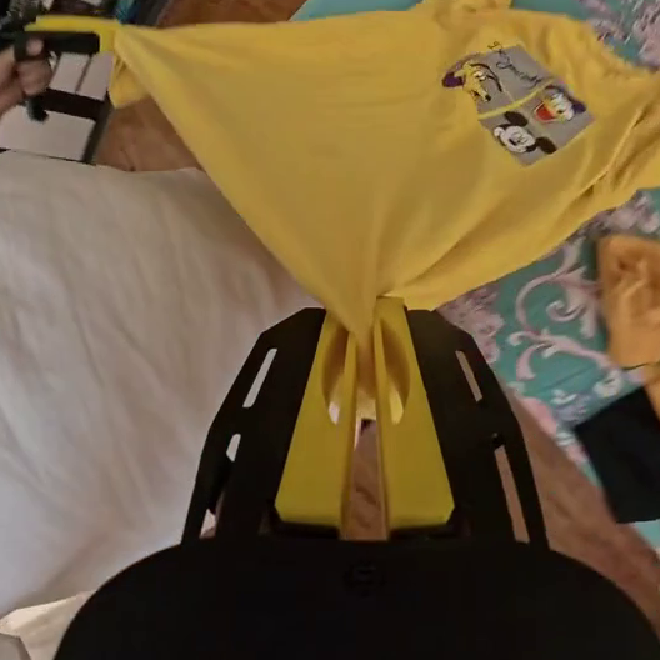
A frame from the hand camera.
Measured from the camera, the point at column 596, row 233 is 366 millimeters away.
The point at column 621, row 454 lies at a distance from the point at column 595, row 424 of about 64 millimeters.
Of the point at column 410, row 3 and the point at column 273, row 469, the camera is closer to the point at column 273, row 469.
